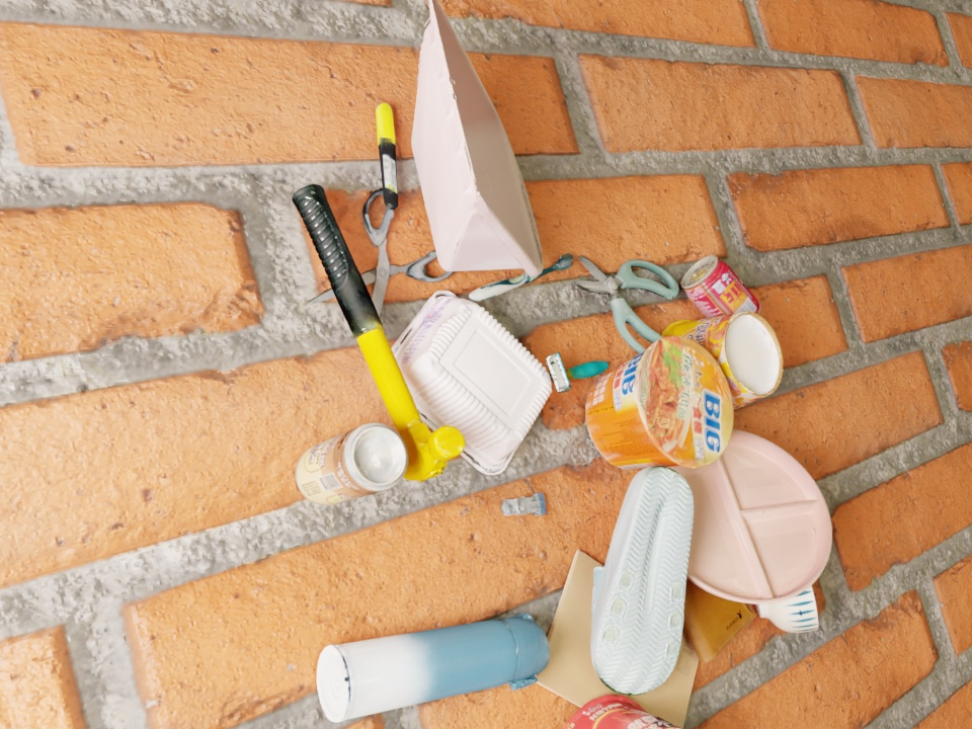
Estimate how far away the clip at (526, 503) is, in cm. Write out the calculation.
Edge pixels: (500, 505), (546, 504)
True size across the view ≈ 4.8 cm
Size in pixels = √((546 − 500)² + (505 − 504)²) = 46 px
Focal length ≈ 930 px
Distance = focal length × true size / size in pixels = 930 × 4.8 / 46 = 97.0 cm
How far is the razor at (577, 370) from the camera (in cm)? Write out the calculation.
Edge pixels: (545, 364), (608, 364)
True size across the view ≈ 7.1 cm
Size in pixels = 608 − 545 = 63 px
Distance = focal length × true size / size in pixels = 930 × 7.1 / 63 = 104.8 cm
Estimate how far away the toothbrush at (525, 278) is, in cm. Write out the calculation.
Edge pixels: (469, 299), (574, 258)
True size across the view ≈ 12.5 cm
Size in pixels = √((574 − 469)² + (299 − 258)²) = 113 px
Distance = focal length × true size / size in pixels = 930 × 12.5 / 113 = 102.9 cm
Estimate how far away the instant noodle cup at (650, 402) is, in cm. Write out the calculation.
Edge pixels: (585, 405), (733, 405)
True size across the view ≈ 17.0 cm
Size in pixels = 733 − 585 = 148 px
Distance = focal length × true size / size in pixels = 930 × 17.0 / 148 = 106.8 cm
